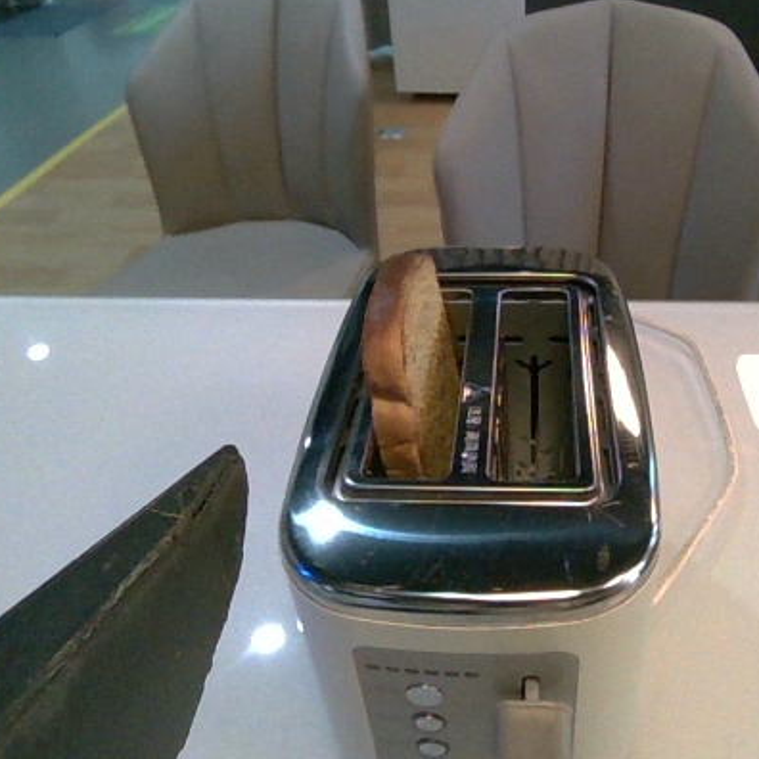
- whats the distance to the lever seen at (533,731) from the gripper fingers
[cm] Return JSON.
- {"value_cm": 25.1}
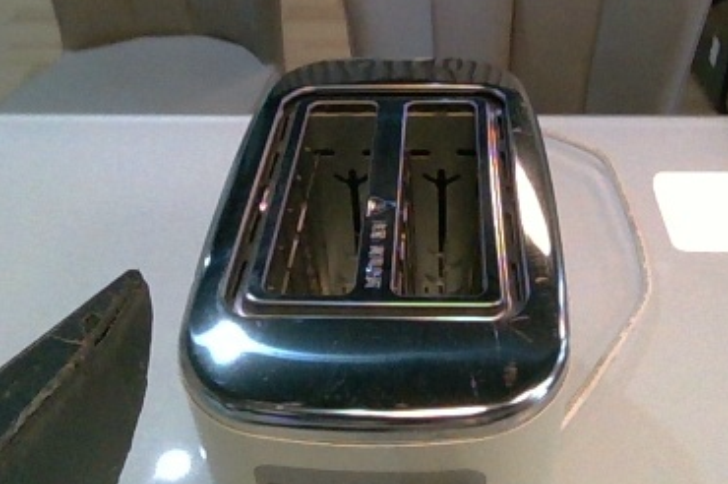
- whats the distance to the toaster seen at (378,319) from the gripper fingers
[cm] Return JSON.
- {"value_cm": 20.3}
